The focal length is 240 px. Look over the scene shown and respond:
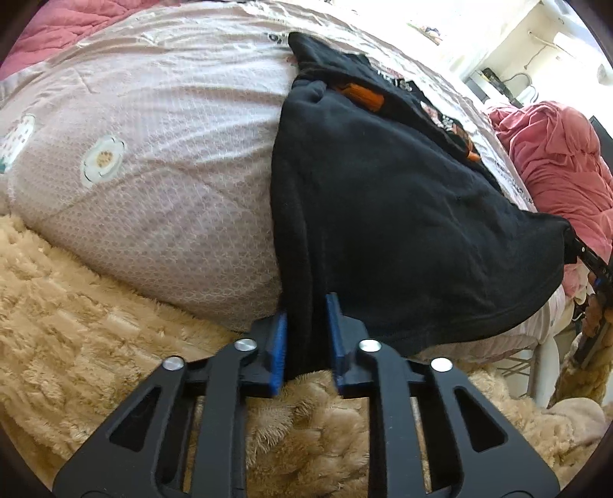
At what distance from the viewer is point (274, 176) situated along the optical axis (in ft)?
0.382

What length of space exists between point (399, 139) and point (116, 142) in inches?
8.60

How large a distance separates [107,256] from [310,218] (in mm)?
114

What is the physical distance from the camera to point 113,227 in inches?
3.73

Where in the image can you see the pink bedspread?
(161, 153)

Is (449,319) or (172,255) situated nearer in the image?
(172,255)

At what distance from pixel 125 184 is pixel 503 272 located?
340mm

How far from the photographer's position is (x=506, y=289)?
0.186 metres

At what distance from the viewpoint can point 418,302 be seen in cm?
13.5

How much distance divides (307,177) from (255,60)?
8.06 inches

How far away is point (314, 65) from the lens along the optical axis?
0.666 feet

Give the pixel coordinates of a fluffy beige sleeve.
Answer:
[96, 345]

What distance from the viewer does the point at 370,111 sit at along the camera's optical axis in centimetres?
21.9

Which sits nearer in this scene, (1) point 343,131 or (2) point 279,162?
(2) point 279,162

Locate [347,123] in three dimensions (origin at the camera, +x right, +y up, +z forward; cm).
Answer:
(3.0, 8.8, 15.5)

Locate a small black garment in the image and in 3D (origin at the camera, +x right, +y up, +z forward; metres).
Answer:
[383, 199], at (0.051, 0.030, 0.148)

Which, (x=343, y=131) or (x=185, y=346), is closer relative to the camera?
(x=185, y=346)

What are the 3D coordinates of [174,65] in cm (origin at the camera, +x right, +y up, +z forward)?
(-13.1, 17.8, 15.6)

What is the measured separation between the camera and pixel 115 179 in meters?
0.097

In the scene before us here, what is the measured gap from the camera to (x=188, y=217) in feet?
0.362
